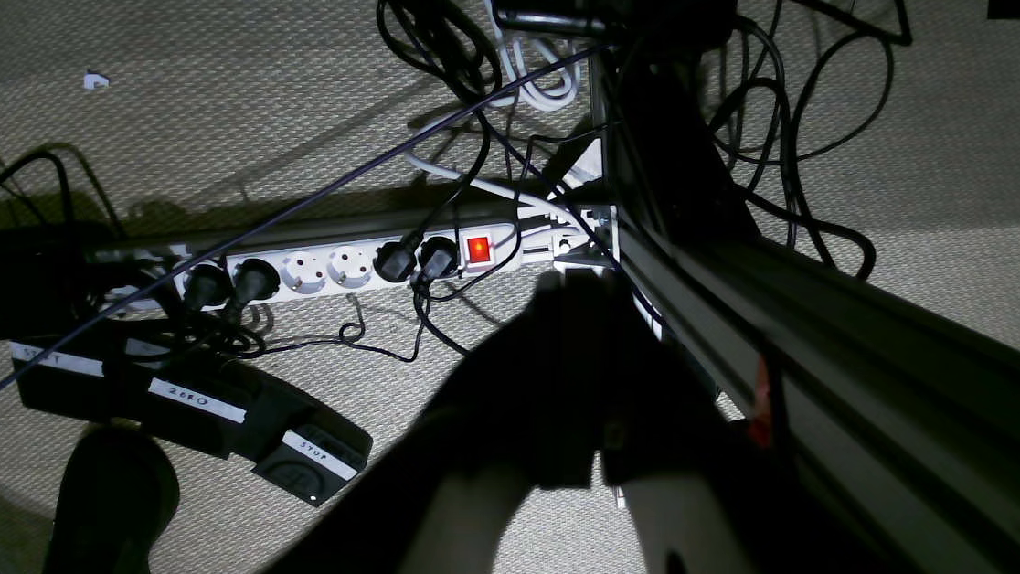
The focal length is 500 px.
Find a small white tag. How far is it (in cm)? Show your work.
Location: (168, 390)
Edges: (150, 384), (244, 417)
Apparent size = sqrt((244 - 150)^2 + (417 - 384)^2) = 100 px
Physical size ≈ 9.1 cm
Distance from the camera = focal length * physical size / apparent size = 500 * 9.1 / 100 = 45.5 cm
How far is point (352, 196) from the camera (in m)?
0.49
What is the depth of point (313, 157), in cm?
48.1
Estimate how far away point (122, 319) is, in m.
0.46
